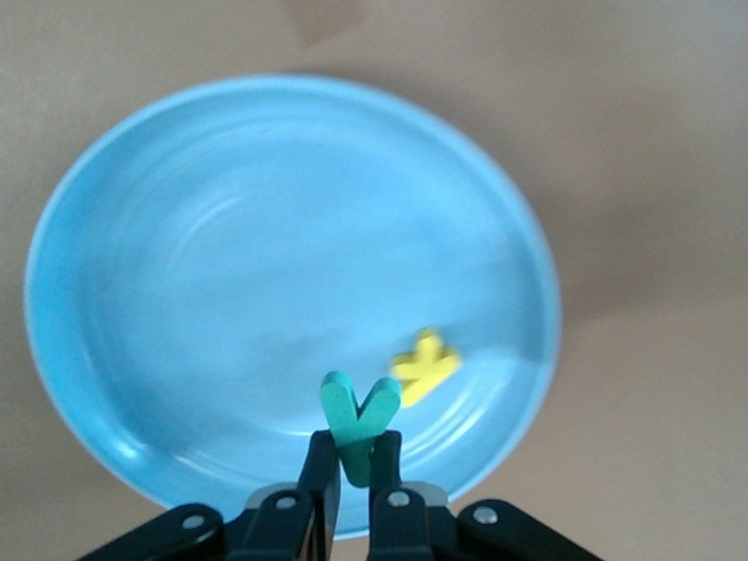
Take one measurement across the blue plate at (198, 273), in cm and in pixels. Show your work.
Actual size ≈ 19.2 cm
Opposite edges: (26, 315), (554, 271)
Apparent size = √((554 - 26)² + (315 - 271)²) = 530 px
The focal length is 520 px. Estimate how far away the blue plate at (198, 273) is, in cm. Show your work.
Distance = focal length · actual size / apparent size = 520 · 19.2 / 530 = 18.8 cm
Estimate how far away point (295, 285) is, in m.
0.206
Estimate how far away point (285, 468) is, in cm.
23.8
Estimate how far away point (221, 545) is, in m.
0.109
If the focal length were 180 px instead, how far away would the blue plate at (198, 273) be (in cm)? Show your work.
Distance = focal length · actual size / apparent size = 180 · 19.2 / 530 = 6.5 cm
